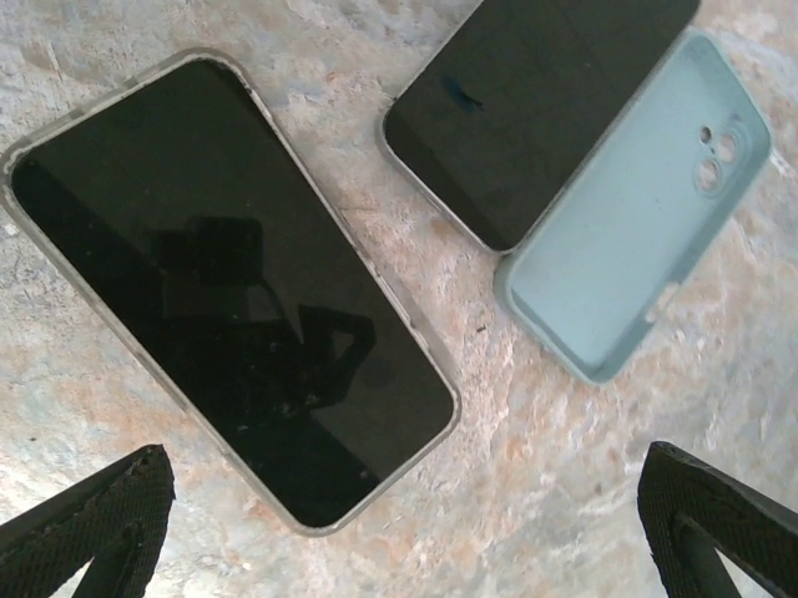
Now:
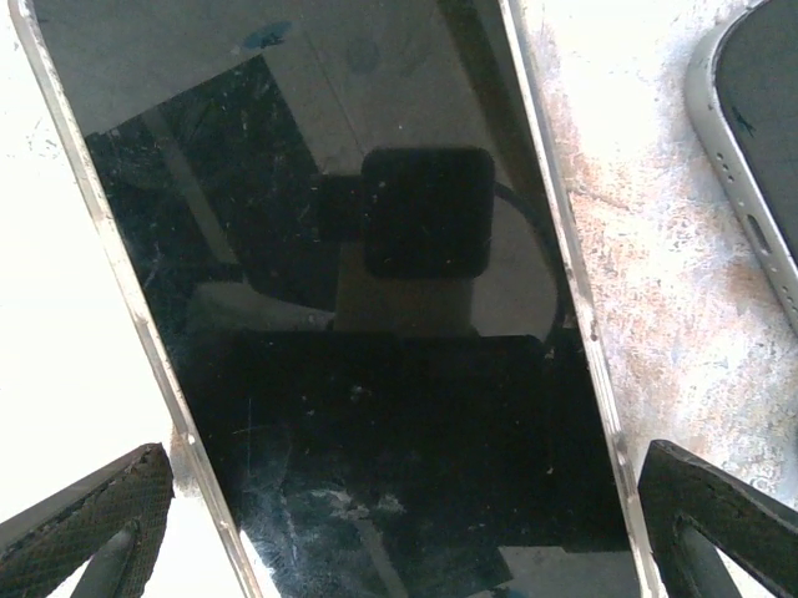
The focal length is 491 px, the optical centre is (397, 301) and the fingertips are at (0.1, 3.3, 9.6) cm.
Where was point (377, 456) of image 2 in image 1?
[297, 377]
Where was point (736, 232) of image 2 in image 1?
[427, 205]
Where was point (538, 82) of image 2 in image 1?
[306, 162]
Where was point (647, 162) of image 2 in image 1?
[374, 184]
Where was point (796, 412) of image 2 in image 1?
[489, 283]
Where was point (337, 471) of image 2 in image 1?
[277, 393]
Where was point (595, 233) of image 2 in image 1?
[361, 226]
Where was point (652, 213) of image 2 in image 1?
[385, 208]
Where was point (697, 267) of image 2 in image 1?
[416, 227]
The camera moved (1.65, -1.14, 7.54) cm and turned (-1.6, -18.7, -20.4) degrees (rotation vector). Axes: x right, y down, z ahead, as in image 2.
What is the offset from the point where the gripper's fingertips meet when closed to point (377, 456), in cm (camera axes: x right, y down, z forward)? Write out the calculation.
In image 1: (297, 377)
Lens distortion: small
Corrected for the turn = (297, 377) rotated by (1.6, 18.7, 20.4) degrees = (438, 351)
Disparity in y = 351 - 456 = -105 px
Pixels from centre = 351 - 301 = 50 px
Depth = (focal length * move down - pixels from centre * move ahead) / disparity = (491 * (-1.14) - 50 * 7.54) / (-105) = (-559.74 - 377) / (-105) = -936.74 / (-105) = 8.9 cm
Right of the camera = (x - centre x) * depth / focal length = (377 - 397) * 8.9 / 491 = -0.4 cm
Down from the camera = (y - centre y) * depth / focal length = (456 - 301) * 8.9 / 491 = 2.8 cm
Offset = (right, down, depth) - fingertips = (-0.4, 2.8, 8.9) - (0.1, 3.3, 9.6) = (-0.5, -0.5, -0.7) cm
Between the fingers? yes
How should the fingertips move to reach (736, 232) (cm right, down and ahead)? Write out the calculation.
In image 1: (427, 205)
Lens distortion: small
Corrected for the turn = (427, 205) rotated by (1.6, 18.7, 20.4) degrees = (633, 230)
Disparity in x = 633 - 736 = -103 px
Pixels from centre = 633 - 397 = 236 px
Depth = (focal length * move right - pixels from centre * move ahead) / disparity = (491 * 1.65 - 236 * 7.54) / (-103) = (810.15 - 1779.44) / (-103) = -969.29 / (-103) = 9.4 cm
Right of the camera = (x - centre x) * depth / focal length = (736 - 397) * 9.4 / 491 = 6.5 cm
Down from the camera = (y - centre y) * depth / focal length = (232 - 301) * 9.4 / 491 = -1.3 cm
Offset = (right, down, depth) - fingertips = (6.5, -1.3, 9.4) - (0.1, 3.3, 9.6) = (6.4, -4.6, -0.2) cm
Between the fingers? no
